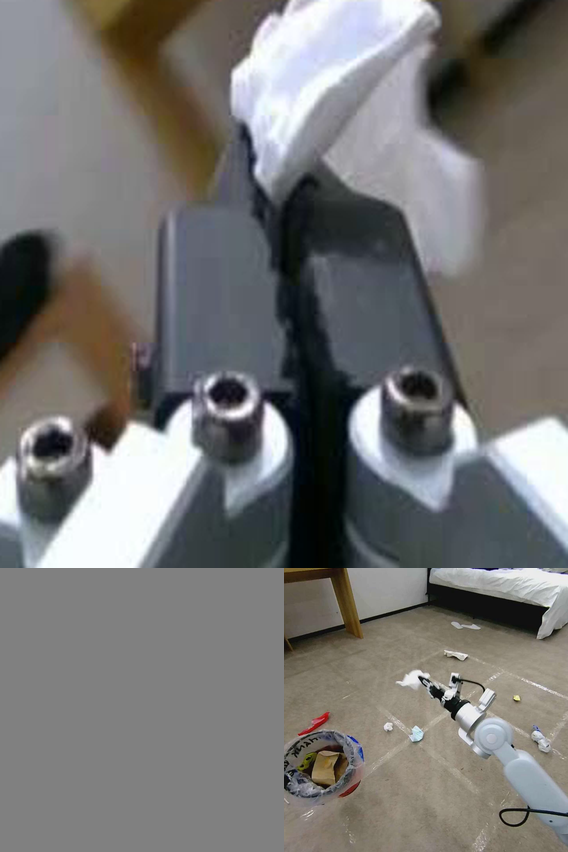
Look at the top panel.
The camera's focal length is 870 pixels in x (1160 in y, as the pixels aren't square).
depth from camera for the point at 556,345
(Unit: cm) 133 cm
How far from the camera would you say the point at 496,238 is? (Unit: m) 1.62 m
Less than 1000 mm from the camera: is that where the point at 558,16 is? No
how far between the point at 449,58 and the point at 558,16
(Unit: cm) 26 cm
